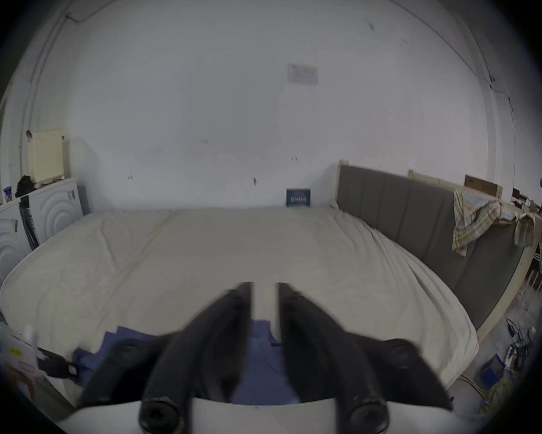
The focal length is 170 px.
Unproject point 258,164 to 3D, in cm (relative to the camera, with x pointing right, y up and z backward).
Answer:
(-8.0, 34.9, -112.9)

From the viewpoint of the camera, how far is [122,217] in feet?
2.915

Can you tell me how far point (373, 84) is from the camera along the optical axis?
0.986m

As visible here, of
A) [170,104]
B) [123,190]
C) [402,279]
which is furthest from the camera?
[123,190]

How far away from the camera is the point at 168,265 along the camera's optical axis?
0.515 m

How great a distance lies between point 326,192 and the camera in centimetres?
125.2

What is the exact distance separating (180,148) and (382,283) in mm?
1301

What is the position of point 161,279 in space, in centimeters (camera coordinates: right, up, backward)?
(-33.9, -19.8, -45.0)

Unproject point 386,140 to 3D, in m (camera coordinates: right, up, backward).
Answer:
(0.983, 0.634, -1.159)

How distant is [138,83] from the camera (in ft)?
2.557

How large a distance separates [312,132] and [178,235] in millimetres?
1050

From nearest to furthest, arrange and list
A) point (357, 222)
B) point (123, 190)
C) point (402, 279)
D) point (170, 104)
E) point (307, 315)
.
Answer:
point (307, 315) < point (402, 279) < point (357, 222) < point (170, 104) < point (123, 190)

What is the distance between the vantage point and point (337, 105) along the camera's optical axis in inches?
40.81

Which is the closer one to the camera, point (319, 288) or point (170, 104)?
point (319, 288)

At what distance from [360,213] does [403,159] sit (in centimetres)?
95.5

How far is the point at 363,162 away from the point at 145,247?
1.501 metres

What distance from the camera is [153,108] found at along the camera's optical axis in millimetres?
884

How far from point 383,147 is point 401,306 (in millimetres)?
1307

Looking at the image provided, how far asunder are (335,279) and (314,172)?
2.880 feet

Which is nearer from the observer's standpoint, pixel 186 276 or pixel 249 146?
pixel 186 276

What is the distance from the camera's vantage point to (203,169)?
3.580 feet

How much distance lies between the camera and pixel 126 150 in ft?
3.116

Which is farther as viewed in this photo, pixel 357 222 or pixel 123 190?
pixel 123 190
